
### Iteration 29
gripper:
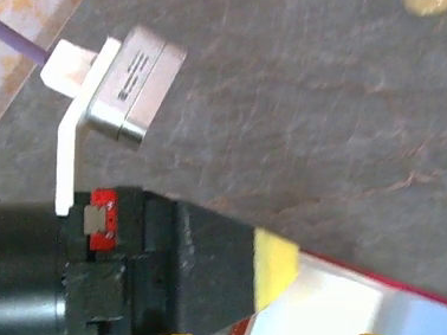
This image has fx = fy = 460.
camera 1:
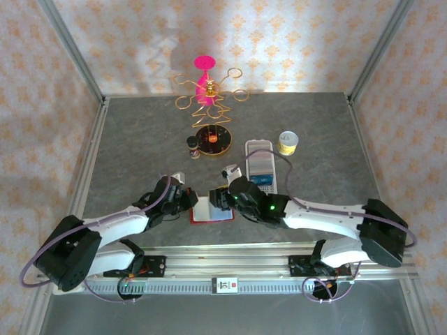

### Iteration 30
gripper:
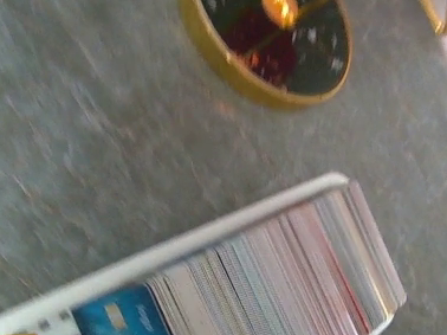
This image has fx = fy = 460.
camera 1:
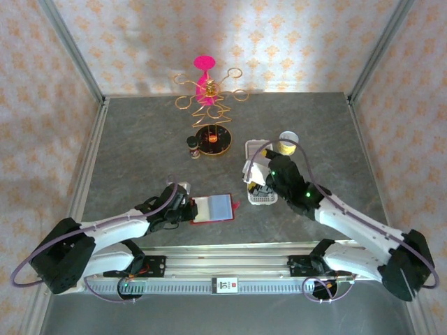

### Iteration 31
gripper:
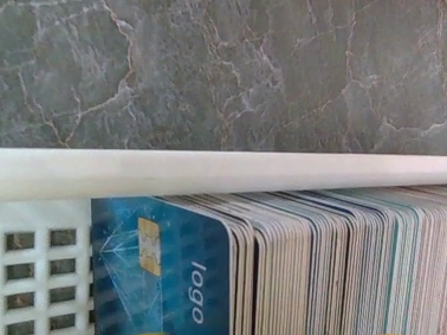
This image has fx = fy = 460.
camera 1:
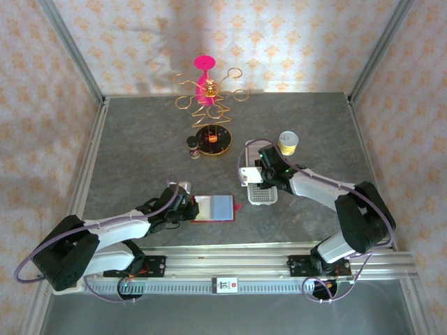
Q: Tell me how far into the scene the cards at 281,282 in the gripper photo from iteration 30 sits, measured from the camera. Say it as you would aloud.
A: twenty-three centimetres
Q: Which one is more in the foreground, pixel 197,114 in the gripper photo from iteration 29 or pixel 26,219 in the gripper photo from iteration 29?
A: pixel 26,219 in the gripper photo from iteration 29
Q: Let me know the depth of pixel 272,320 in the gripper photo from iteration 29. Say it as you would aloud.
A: twenty-five centimetres
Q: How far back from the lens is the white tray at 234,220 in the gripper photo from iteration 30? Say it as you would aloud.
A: twenty-five centimetres
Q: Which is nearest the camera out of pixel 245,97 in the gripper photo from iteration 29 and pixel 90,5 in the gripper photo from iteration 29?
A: pixel 245,97 in the gripper photo from iteration 29
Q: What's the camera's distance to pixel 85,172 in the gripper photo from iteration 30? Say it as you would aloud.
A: twenty-five centimetres
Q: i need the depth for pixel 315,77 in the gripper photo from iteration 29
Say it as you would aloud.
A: thirty-one centimetres
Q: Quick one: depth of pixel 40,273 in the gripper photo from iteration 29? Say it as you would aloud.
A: seventeen centimetres
